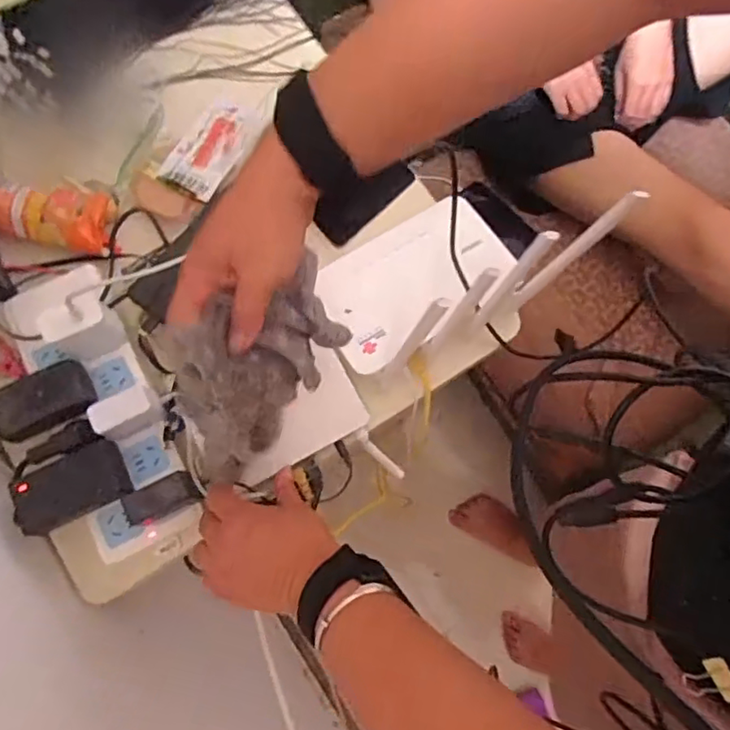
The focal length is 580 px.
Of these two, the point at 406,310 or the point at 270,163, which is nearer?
the point at 270,163

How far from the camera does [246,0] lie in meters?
0.681

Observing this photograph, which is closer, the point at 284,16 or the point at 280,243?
the point at 280,243

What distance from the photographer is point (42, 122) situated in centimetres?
61.8

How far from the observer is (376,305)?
577 mm

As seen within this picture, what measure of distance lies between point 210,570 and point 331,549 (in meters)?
0.106

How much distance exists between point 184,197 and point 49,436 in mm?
265

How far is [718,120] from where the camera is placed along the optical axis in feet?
3.265

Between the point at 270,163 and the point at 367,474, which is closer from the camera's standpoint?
the point at 270,163

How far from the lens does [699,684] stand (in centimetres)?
36.0

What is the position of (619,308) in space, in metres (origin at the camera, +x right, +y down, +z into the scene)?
(0.417, -0.093, 0.959)

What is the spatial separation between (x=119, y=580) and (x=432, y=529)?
1.052 meters

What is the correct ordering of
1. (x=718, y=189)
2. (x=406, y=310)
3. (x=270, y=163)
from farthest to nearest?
1. (x=718, y=189)
2. (x=406, y=310)
3. (x=270, y=163)

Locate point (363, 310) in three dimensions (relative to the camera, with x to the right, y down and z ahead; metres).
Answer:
(-0.001, -0.054, 0.574)

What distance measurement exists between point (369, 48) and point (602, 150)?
2.336ft

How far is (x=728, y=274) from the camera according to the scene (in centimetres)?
83.6

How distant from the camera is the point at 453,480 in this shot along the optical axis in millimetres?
1524

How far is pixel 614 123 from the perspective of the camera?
936mm

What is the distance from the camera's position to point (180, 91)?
64.8cm

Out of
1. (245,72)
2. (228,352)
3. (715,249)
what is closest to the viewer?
(228,352)

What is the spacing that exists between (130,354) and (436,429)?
1.082 meters

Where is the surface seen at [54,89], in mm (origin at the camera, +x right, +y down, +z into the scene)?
(-331, -293, 621)

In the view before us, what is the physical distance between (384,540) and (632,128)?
105.7cm
